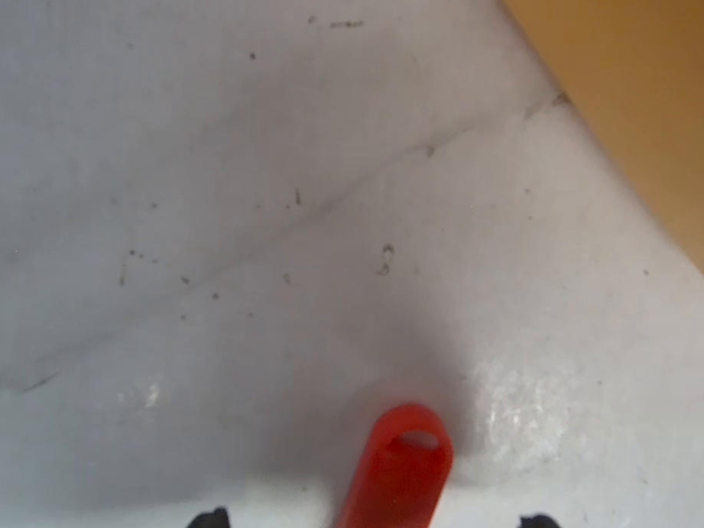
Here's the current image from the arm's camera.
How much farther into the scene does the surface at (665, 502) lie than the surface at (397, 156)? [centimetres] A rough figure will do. 2 cm behind.
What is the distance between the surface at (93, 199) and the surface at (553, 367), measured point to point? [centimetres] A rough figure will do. approx 9 cm
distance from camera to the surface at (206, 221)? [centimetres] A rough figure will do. 9 cm.
